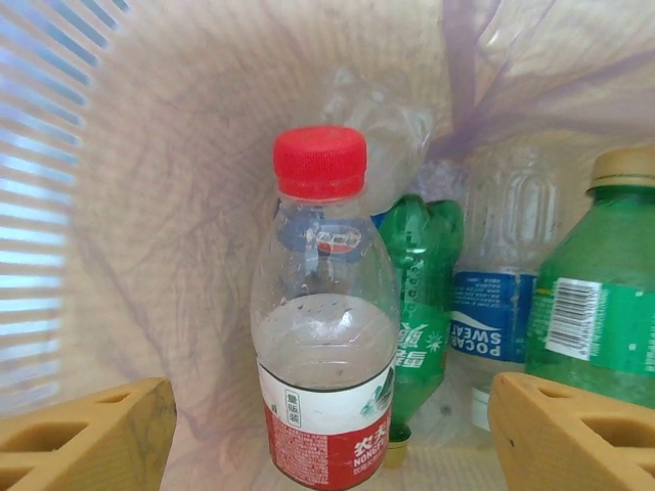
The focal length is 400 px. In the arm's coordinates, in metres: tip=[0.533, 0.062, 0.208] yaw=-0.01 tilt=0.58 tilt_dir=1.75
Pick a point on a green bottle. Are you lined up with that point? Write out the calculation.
Green bottle: pixel (592, 319)
Going straight down, the gripper lands at: (350, 359)
Gap right in the picture ≈ 0.094 m
Gap up in the picture ≈ 0.011 m
Picture right, in the arm's axes = (cos(yaw), sin(yaw)) = (cos(-0.01), sin(-0.01)) = (1.000, -0.010)
Picture up, in the arm's axes = (-sin(yaw), cos(yaw)) = (0.010, 1.000)
Move = gap right * picture right + gap up * picture up = 0.094 * (1.000, -0.010) + 0.011 * (0.010, 1.000) = (0.094, 0.010) m
Goal = tip + move = (0.533, 0.062) + (0.094, 0.010) = (0.627, 0.072) m
Length of the move = sqrt(0.094^2 + 0.010^2) = 0.095 m
Lined up (within 0.02 m)? 0.095 >= 0.02, so no
